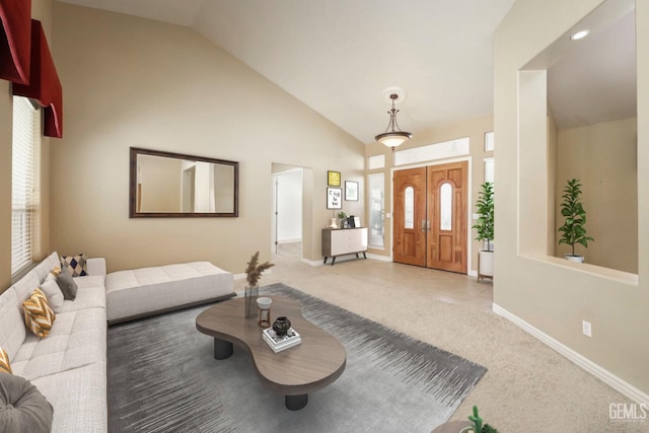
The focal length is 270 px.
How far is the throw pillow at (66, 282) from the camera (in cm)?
245.3
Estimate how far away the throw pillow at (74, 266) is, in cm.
327.1
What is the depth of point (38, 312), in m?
1.84
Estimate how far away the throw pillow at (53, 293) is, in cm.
218.0
